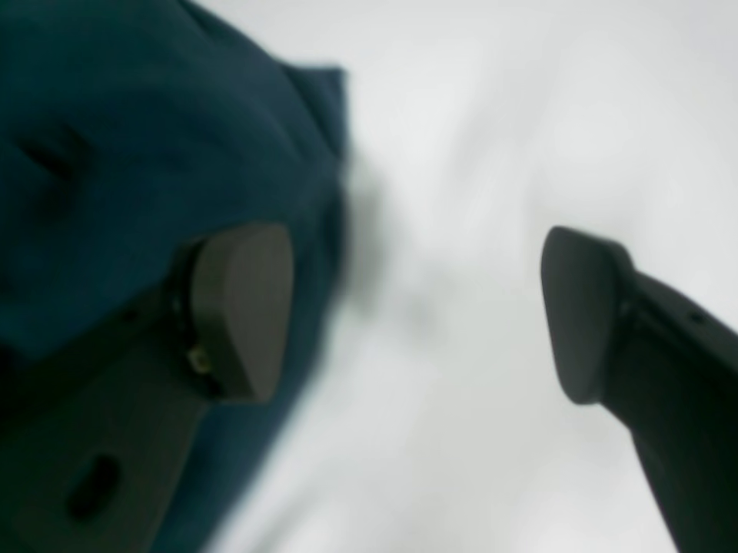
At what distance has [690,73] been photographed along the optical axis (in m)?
0.285

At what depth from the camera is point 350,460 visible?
23.1 cm

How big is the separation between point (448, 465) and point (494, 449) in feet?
0.092

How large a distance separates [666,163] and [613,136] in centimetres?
4.4

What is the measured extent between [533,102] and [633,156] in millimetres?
80

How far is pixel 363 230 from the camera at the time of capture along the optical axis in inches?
9.91

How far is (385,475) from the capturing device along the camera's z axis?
230mm

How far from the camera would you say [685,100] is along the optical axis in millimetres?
282

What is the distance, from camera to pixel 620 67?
0.281m

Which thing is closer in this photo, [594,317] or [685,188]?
[594,317]

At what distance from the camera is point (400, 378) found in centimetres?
23.8

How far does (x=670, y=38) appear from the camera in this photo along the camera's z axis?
28.7cm

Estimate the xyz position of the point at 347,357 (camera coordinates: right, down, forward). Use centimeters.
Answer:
(-1.2, 4.6, 24.1)

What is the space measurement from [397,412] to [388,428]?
0.010 meters

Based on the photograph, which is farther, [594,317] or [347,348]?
[347,348]

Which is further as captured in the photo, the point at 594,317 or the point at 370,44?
the point at 370,44

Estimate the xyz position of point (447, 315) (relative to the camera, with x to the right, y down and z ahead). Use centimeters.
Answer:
(4.6, 2.3, 24.6)

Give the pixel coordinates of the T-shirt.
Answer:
(74, 153)
